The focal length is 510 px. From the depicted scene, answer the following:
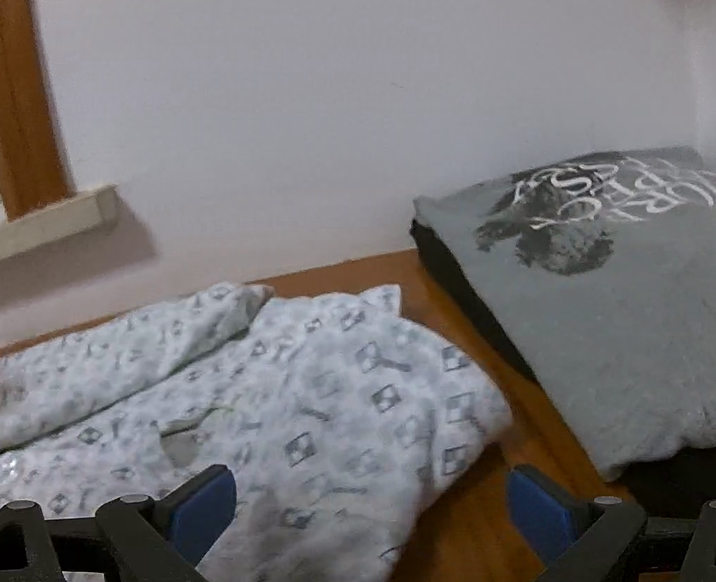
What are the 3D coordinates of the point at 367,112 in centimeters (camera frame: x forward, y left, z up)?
(40.5, -0.8, 14.7)

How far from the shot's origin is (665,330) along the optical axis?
16.2 centimetres

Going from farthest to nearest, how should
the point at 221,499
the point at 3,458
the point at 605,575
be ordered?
the point at 3,458 → the point at 221,499 → the point at 605,575

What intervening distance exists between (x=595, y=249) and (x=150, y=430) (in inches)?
9.31

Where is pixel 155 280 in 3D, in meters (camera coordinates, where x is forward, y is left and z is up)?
(0.428, 0.178, 0.012)

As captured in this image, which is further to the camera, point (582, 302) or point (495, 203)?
point (495, 203)

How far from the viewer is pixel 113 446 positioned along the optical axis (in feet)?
0.69

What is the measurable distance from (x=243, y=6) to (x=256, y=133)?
0.362ft

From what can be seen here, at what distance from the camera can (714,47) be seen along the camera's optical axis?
1.181 ft

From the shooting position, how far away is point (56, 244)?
1.328 feet

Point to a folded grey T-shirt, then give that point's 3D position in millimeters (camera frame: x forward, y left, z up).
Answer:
[626,315], at (183, -106, -8)

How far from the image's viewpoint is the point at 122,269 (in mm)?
422

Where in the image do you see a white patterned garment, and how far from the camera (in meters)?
[235,399], 0.233 meters

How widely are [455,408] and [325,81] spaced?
0.31 m

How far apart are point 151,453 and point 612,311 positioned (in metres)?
0.20

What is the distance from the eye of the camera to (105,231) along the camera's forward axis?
1.339 ft

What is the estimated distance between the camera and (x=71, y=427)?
9.18 inches

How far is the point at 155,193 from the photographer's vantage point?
0.40m

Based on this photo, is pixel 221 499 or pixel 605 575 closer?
pixel 605 575

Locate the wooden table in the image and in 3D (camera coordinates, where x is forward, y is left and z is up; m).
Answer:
(473, 553), at (0.141, -0.036, -0.080)
